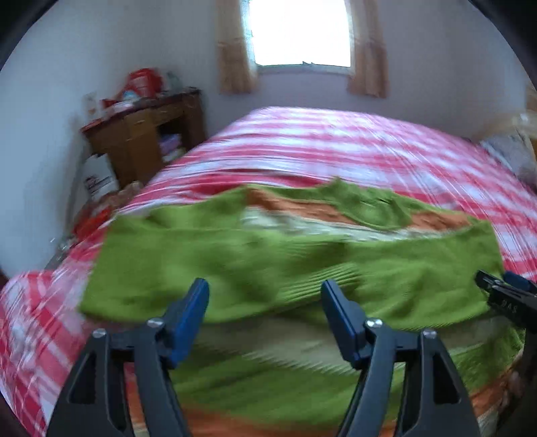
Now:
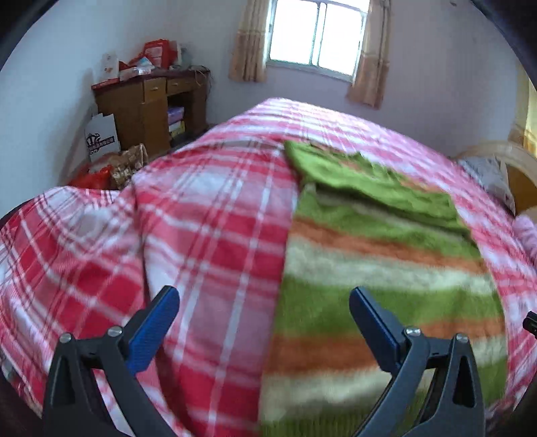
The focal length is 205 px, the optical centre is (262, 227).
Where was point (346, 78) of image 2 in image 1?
[343, 71]
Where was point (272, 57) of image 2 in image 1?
[261, 63]
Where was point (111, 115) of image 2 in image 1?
[105, 154]
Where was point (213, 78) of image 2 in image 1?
[205, 97]
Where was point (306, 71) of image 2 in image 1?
[300, 71]
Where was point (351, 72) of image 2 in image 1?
[348, 63]
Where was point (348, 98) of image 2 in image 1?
[349, 92]
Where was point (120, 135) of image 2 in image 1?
[118, 173]
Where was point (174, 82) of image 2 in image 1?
[161, 110]
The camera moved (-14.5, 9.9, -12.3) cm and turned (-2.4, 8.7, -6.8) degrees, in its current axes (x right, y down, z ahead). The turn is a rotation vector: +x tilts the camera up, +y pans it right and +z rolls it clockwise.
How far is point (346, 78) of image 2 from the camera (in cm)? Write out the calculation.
Match in image 1: (343, 71)
Lens distortion: too large to triangulate
Estimated depth ≈ 154.2 cm
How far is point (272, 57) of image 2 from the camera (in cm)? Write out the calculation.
Match in image 1: (261, 63)
Lens distortion: too large to triangulate
Estimated depth ≈ 160.2 cm
